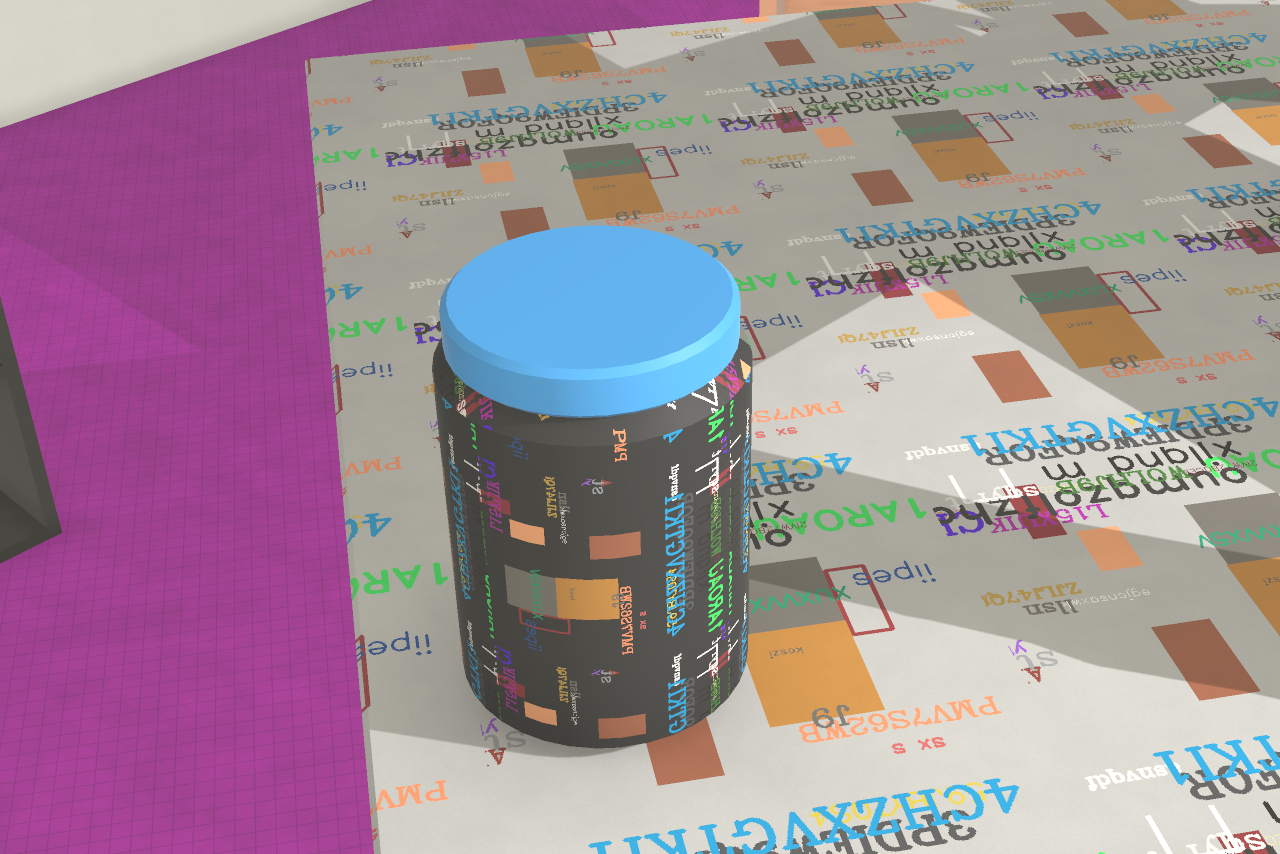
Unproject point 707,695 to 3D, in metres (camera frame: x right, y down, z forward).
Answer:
(0.020, 0.079, 0.518)

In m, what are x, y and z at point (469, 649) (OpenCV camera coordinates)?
(-0.051, 0.066, 0.523)

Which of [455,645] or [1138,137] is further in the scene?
[1138,137]

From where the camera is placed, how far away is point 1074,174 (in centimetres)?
82.6

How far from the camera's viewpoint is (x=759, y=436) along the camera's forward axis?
0.653 metres

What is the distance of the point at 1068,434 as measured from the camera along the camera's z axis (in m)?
0.650

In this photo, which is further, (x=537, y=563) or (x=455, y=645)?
(x=455, y=645)

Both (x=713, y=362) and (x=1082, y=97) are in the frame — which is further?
(x=1082, y=97)

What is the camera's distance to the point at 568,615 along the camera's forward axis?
1.591 feet

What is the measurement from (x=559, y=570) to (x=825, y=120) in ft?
1.521

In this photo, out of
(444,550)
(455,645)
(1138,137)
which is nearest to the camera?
(455,645)

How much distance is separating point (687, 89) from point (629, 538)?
49.3 cm

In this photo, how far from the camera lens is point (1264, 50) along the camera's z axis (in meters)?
0.943

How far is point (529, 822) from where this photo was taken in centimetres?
49.7

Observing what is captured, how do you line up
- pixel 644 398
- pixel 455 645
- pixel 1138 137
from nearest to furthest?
1. pixel 644 398
2. pixel 455 645
3. pixel 1138 137

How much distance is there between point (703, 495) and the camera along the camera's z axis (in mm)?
475

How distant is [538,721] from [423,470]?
154 mm

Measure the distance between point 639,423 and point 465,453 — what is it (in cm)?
5.1

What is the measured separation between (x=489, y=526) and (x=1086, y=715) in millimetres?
191

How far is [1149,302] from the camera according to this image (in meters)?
0.727

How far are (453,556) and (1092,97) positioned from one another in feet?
1.714

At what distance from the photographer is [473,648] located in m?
0.519

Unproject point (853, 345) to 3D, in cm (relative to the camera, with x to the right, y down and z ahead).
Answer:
(8.6, -3.3, 70.5)
